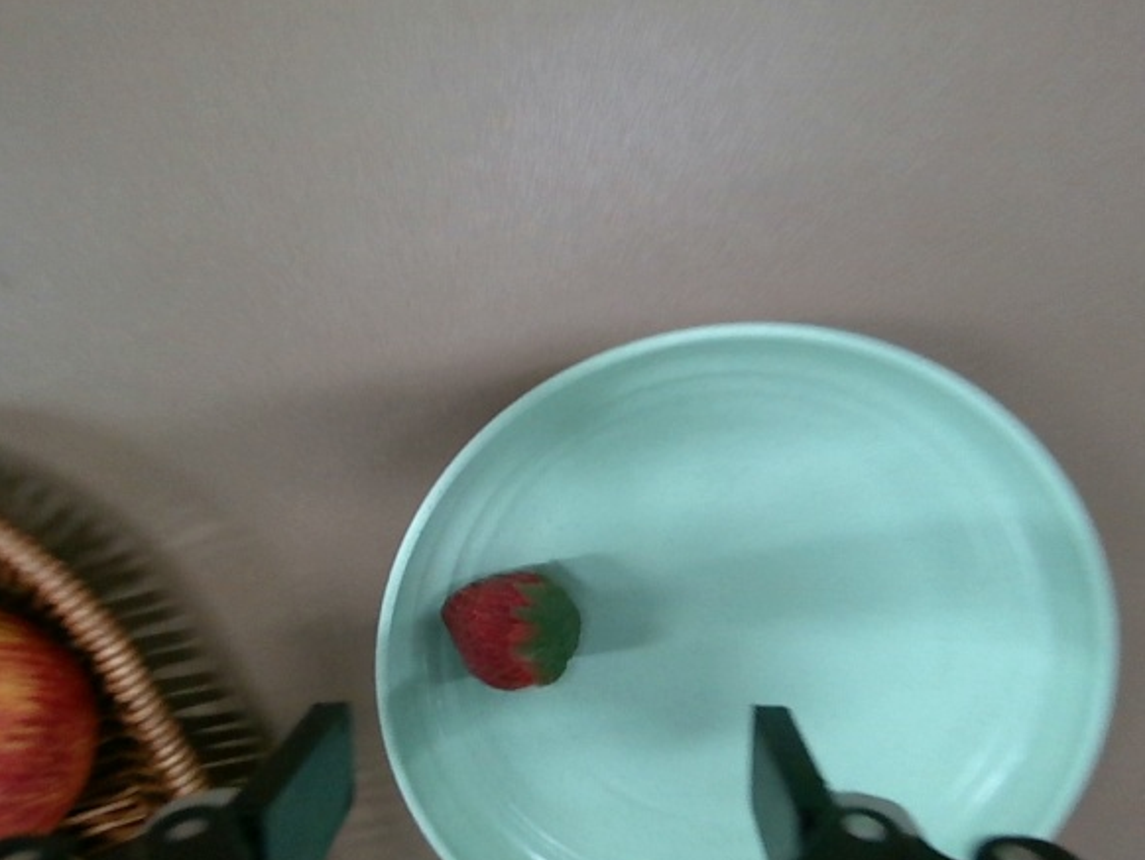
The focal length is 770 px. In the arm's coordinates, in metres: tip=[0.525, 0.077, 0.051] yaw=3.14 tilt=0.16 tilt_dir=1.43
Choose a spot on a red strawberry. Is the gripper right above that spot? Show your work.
Red strawberry: pixel (512, 624)
Going straight down, the gripper lands at: (564, 640)
Gap right in the image ≈ -0.013 m
Gap up in the image ≈ 0.007 m
Image right, in the arm's axes = (cos(yaw), sin(yaw)) = (cos(3.14), sin(3.14)) = (-1.000, 0.002)
Image up, in the arm's axes = (-sin(yaw), cos(yaw)) = (-0.002, -1.000)
Move = gap right · image right + gap up · image up = -0.013 · (-1.000, 0.002) + 0.007 · (-0.002, -1.000) = (0.013, -0.007) m
Target = tip + move = (0.525, 0.077) + (0.013, -0.007) = (0.538, 0.070) m
Distance to move = √(0.013² + (-0.007)²) = 0.015 m
Lined up (within 0.02 m)? 0.015 < 0.02, so yes
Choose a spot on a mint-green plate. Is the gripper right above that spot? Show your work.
Mint-green plate: pixel (793, 516)
Going straight down, the gripper lands at: (564, 640)
Gap right in the image ≈ 0.064 m
Gap up in the image ≈ 0.026 m
Image right, in the arm's axes = (cos(yaw), sin(yaw)) = (cos(3.14), sin(3.14)) = (-1.000, 0.002)
Image up, in the arm's axes = (-sin(yaw), cos(yaw)) = (-0.002, -1.000)
Move = gap right · image right + gap up · image up = 0.064 · (-1.000, 0.002) + 0.026 · (-0.002, -1.000) = (-0.064, -0.026) m
Target = tip + move = (0.525, 0.077) + (-0.064, -0.026) = (0.461, 0.051) m
Distance to move = √((-0.064)² + (-0.026)²) = 0.069 m
Lined up (within 0.02 m)? 0.069 ≥ 0.02, so no
